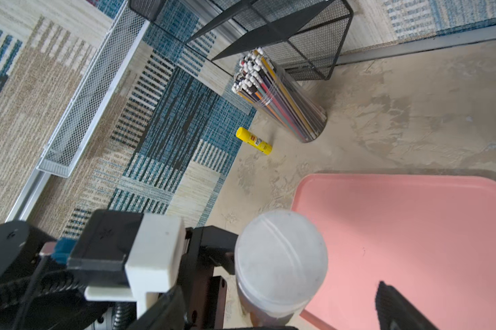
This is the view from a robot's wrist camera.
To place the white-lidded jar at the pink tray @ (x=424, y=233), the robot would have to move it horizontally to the right in the image.
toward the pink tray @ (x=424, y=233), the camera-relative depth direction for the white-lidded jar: farther
